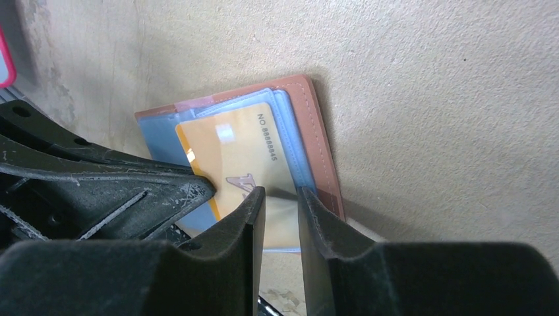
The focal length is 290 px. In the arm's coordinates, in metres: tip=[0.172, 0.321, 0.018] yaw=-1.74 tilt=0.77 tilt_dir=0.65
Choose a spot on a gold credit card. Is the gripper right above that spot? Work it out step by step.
Gold credit card: pixel (238, 148)
Spot straight below the gripper: (284, 190)
Gap right in the image ≈ -0.024 m
Gap up in the image ≈ 0.020 m
Image right, in the arm's axes = (cos(yaw), sin(yaw)) = (cos(-1.74), sin(-1.74)) = (-0.168, -0.986)
Image up, in the arm's axes = (-sin(yaw), cos(yaw)) = (0.986, -0.168)
Move = gap right × image right + gap up × image up = -0.024 × (-0.168, -0.986) + 0.020 × (0.986, -0.168) = (0.024, 0.020) m
New position = tip + move = (0.172, 0.321) + (0.024, 0.020) = (0.196, 0.341) m
Length of the move = √(0.024² + 0.020²) = 0.031 m
Lined up (within 0.02 m)? 0.031 ≥ 0.02, so no
